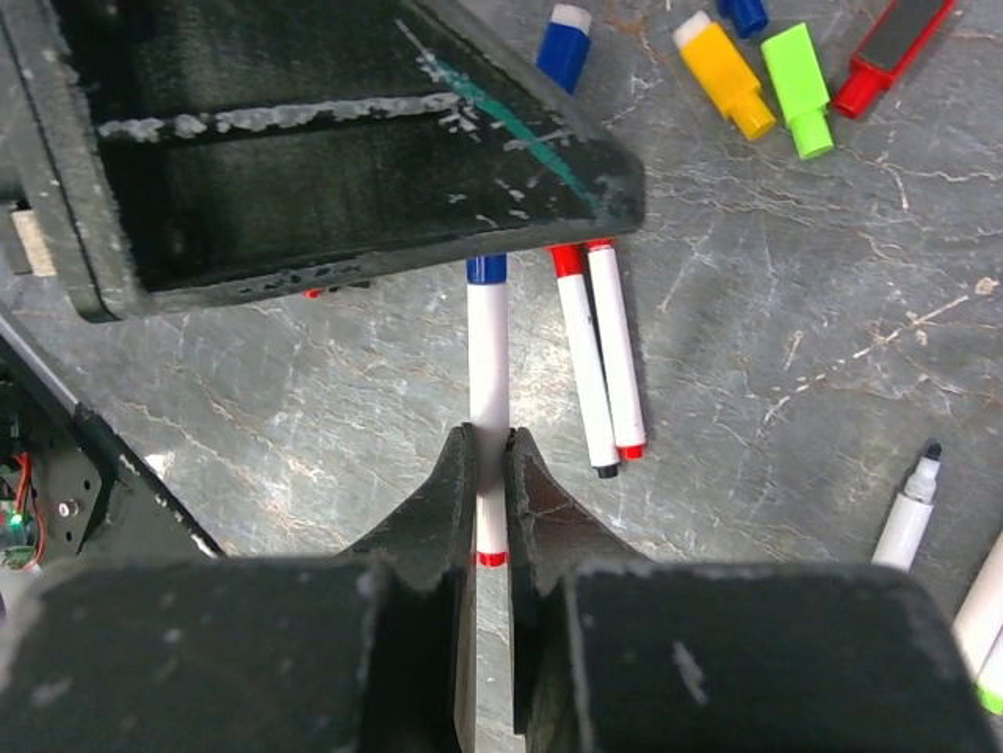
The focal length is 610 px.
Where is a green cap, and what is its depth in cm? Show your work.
Location: (789, 54)
Edge pixels: (782, 33), (820, 152)
Span in pixels = √((820 - 782)² + (152 - 33)²) = 125 px
Physical span ≈ 3.5 cm
Distance = focal length × physical span / span in pixels = 610 × 3.5 / 125 = 17.1 cm
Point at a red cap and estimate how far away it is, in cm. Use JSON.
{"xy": [561, 267], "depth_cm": 20.9}
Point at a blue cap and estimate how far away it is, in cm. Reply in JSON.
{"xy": [757, 22], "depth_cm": 17.7}
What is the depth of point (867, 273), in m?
0.178
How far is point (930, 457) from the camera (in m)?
0.171
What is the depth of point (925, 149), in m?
0.170
